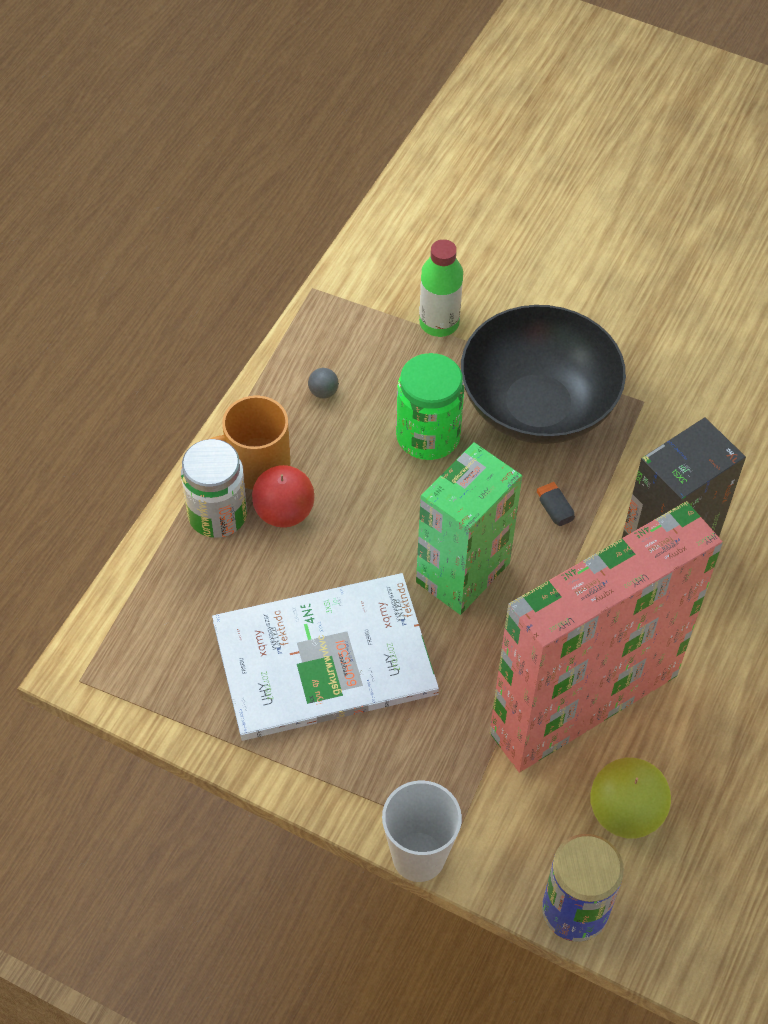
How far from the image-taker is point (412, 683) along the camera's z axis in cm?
179.1

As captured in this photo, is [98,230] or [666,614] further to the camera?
[98,230]

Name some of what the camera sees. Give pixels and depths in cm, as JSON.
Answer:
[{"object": "box", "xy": [467, 527], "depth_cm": 170.5}, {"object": "ball", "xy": [323, 383], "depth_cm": 198.2}]

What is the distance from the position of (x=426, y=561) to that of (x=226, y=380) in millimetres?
1270

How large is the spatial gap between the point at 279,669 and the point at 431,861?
288 mm

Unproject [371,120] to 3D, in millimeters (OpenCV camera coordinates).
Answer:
(-25, -778, 3366)

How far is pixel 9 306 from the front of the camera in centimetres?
309.9

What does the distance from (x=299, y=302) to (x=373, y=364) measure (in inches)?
5.27

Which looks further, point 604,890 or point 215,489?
point 215,489

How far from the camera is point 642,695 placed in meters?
1.795

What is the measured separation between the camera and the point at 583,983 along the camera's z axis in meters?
2.435

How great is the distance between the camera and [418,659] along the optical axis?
5.927ft

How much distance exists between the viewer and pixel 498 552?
1.830 metres

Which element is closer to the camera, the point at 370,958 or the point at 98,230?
the point at 370,958

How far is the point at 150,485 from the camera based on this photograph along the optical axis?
2.891 metres

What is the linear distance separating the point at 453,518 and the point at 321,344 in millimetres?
428

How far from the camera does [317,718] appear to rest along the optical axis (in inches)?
69.76

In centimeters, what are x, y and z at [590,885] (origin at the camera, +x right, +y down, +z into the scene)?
(19.1, 34.5, 156.4)
